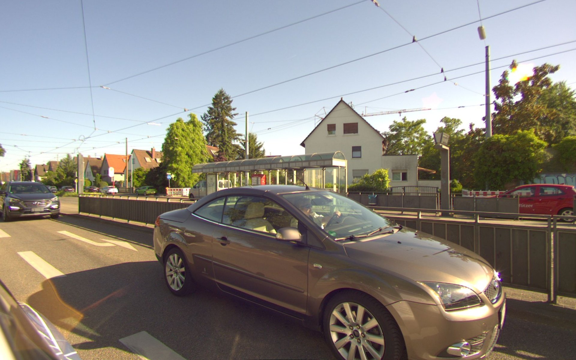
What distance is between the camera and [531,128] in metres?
21.4

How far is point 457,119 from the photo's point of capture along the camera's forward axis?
42.5 metres

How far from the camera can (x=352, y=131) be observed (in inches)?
1418

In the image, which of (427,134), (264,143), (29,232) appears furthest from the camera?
(264,143)

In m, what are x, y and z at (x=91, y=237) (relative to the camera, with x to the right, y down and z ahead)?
(-5.55, 1.63, 8.63)

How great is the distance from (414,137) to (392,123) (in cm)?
482

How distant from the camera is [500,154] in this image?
1877cm

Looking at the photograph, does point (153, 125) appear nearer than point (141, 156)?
Yes

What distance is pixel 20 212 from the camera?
12.8 meters

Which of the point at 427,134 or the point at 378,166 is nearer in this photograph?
the point at 378,166

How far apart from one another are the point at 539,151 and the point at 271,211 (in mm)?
21451

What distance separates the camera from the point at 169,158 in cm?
4501

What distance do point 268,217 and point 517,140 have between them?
20.1m

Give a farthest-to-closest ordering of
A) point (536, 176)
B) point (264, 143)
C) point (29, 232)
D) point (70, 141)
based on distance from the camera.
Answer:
point (264, 143) → point (70, 141) → point (536, 176) → point (29, 232)

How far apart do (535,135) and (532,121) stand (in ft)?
18.1

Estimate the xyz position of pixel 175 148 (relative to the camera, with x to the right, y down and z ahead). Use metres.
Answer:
(-16.30, -4.48, 45.00)

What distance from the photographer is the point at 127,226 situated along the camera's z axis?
10.0m

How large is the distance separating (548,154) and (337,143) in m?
19.7

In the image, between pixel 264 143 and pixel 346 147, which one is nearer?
pixel 346 147

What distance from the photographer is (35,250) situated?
6932 millimetres

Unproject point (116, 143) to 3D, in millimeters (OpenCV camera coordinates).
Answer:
(-15308, -3192, 27431)

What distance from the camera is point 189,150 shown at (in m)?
46.7

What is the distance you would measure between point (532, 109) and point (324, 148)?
19899mm
